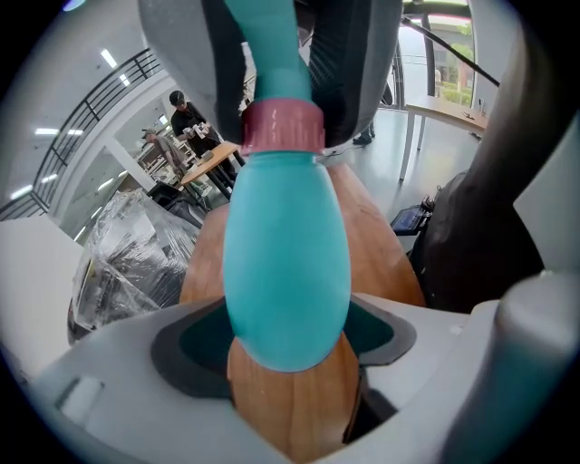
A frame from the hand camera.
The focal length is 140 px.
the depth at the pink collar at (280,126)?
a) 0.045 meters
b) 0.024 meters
a) 0.045 meters
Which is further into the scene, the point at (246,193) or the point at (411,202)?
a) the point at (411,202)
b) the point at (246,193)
a) the point at (411,202)
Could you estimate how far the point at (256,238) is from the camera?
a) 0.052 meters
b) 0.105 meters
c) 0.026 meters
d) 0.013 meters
a) 0.052 meters
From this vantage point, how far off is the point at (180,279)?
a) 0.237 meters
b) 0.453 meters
b) 0.453 meters
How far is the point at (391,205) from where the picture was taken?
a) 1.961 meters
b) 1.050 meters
b) 1.050 meters
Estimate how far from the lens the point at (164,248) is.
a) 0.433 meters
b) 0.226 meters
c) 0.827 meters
a) 0.433 meters
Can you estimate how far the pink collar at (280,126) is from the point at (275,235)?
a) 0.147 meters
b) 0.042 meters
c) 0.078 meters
b) 0.042 meters
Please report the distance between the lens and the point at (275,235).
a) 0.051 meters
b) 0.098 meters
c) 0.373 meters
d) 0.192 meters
a) 0.051 meters
